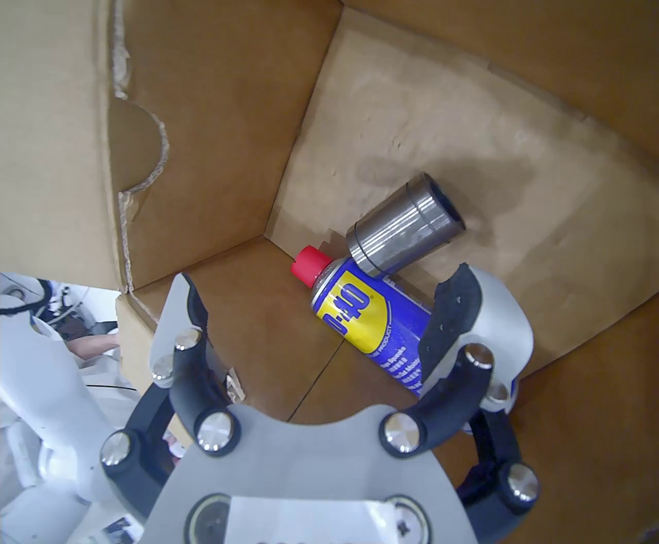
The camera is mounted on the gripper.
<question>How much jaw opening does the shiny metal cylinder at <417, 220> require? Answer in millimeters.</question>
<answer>47 mm.</answer>
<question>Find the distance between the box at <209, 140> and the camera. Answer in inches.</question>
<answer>6.1 in.</answer>
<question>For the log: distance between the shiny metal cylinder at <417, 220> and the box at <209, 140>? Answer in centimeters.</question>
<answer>14.3 cm.</answer>
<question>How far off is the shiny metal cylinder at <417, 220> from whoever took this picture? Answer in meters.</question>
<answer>0.156 m.</answer>
